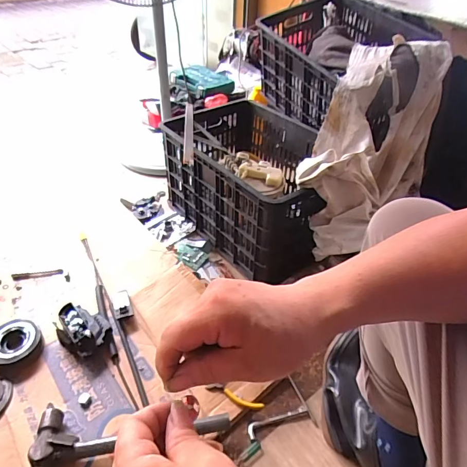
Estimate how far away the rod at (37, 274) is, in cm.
96.9
